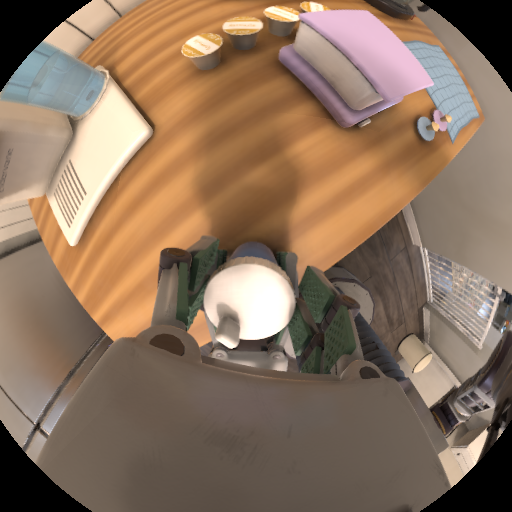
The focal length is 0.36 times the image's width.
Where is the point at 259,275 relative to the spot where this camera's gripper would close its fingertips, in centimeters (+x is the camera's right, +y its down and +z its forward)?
(0.3, -1.1, -0.5)

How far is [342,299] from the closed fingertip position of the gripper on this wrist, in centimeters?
6.0

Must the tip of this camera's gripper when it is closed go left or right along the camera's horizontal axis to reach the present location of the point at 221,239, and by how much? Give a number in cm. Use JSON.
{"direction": "left", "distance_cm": 3.9}

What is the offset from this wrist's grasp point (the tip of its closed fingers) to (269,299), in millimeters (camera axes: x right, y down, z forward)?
(10, 7, 1)

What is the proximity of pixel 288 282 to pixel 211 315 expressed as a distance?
64 millimetres

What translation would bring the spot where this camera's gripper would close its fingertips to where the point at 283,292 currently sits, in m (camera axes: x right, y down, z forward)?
(0.020, 0.001, -0.001)

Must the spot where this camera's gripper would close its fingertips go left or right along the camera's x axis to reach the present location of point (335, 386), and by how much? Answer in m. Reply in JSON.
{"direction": "right", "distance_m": 0.019}

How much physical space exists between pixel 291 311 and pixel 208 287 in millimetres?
64

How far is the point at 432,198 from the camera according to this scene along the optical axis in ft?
1.985

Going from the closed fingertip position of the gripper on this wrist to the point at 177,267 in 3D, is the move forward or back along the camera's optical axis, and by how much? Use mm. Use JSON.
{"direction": "back", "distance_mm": 50}

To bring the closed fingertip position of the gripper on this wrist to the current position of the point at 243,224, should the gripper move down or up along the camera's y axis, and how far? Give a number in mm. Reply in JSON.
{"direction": "up", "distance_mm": 60}

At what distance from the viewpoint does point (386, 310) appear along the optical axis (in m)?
1.176

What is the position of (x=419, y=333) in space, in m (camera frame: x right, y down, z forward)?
(1.819, 0.862, 1.324)

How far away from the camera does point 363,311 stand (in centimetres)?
85.2

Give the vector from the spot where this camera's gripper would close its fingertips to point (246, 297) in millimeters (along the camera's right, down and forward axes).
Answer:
(-6, 5, 1)

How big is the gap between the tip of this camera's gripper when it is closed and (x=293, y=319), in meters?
0.037

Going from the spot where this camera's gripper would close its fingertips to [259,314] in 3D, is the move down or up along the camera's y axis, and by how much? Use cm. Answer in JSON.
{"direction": "down", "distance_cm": 1.9}

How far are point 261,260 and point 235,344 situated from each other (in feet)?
0.204

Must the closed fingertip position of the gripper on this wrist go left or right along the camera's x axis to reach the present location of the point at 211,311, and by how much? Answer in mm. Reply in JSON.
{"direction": "left", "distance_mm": 33}

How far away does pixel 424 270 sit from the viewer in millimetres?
1061
